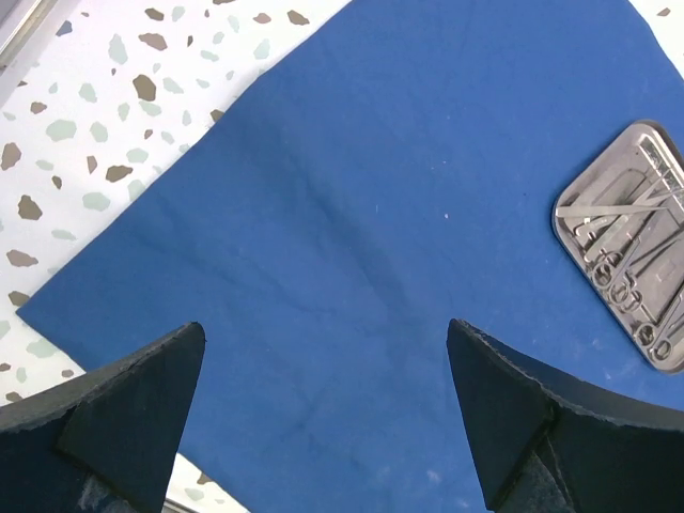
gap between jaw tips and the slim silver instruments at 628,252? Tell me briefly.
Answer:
The distance from the fingertips to the slim silver instruments at 628,252 is 16.1in.
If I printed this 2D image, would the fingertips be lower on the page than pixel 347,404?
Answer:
No.
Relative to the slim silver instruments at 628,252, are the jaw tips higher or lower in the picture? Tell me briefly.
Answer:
The jaw tips are lower in the picture.
